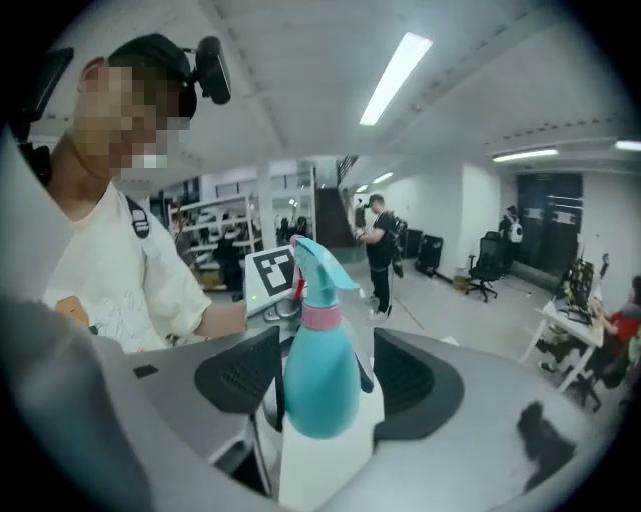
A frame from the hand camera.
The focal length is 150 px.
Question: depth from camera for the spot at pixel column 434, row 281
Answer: ~287.5 centimetres.

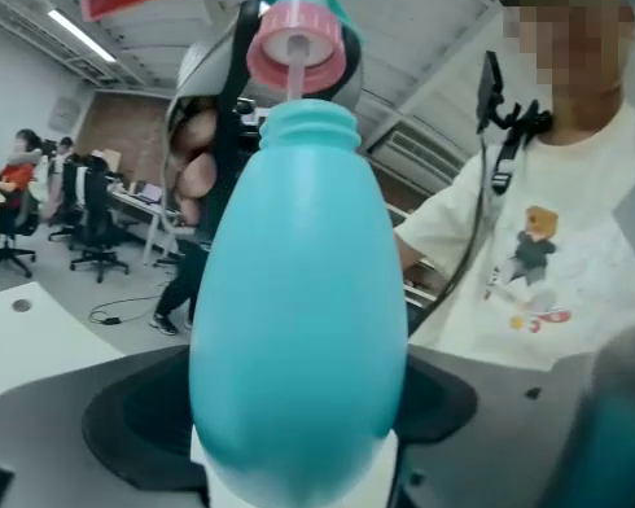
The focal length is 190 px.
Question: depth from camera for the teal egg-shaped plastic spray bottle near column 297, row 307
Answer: ~6.2 centimetres.

